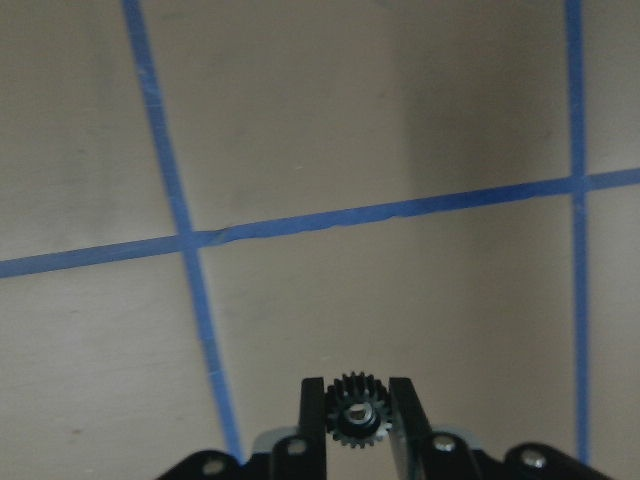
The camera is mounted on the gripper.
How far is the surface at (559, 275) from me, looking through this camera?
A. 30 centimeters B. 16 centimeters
A
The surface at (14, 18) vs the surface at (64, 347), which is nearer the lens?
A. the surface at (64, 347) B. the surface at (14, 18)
B
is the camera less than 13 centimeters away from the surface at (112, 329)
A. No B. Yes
A
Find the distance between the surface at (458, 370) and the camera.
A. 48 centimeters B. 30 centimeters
B
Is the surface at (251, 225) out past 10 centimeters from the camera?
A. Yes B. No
A
